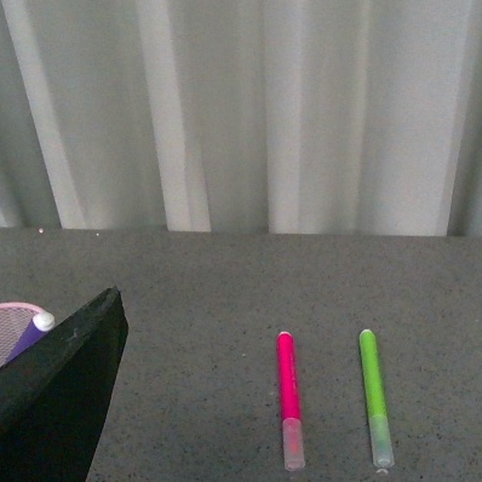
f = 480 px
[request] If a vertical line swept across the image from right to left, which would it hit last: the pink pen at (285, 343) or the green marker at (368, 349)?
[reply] the pink pen
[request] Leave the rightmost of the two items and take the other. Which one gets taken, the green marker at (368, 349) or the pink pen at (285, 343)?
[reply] the pink pen
